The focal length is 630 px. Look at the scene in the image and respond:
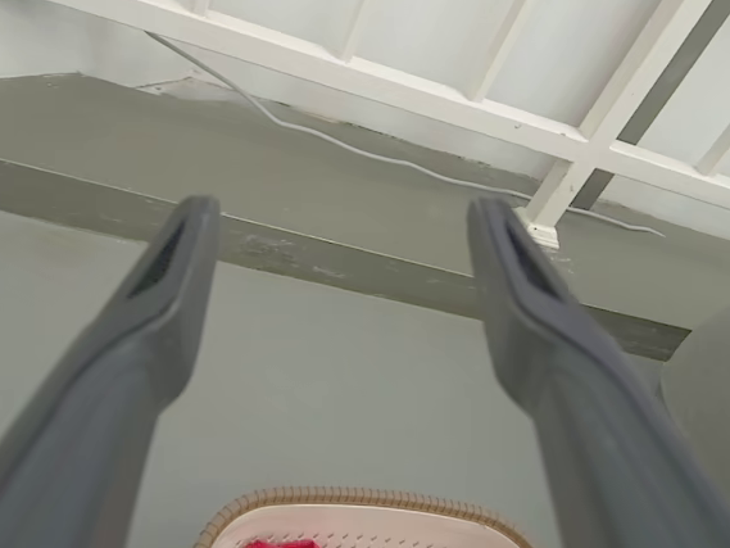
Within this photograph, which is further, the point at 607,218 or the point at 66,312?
the point at 607,218

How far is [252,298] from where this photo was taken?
77.4 centimetres

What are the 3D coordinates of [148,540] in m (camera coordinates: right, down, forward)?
(-0.180, 0.219, 0.538)

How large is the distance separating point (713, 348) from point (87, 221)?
0.735 meters

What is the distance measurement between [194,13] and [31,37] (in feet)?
0.799

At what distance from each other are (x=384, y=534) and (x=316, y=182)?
488 millimetres

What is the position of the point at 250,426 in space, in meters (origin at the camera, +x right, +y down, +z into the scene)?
(-0.116, 0.152, 0.655)

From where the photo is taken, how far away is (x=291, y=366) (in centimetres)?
72.9

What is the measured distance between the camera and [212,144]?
859mm

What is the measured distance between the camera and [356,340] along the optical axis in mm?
793

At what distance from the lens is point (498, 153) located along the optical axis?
3.723ft

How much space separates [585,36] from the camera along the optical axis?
103.3 cm

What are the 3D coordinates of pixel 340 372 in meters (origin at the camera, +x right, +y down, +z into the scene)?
(-0.029, 0.112, 0.748)

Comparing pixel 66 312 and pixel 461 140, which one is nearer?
pixel 66 312

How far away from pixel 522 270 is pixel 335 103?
99.9 centimetres

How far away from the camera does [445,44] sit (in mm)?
1018

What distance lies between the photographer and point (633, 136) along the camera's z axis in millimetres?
1116

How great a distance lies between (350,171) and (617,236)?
501mm

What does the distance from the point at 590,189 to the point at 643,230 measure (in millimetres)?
124

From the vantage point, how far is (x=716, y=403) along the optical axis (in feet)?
2.327

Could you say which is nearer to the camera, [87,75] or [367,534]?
[367,534]

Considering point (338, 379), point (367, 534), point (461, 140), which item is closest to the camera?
point (367, 534)

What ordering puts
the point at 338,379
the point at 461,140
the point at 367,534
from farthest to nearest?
the point at 461,140, the point at 338,379, the point at 367,534
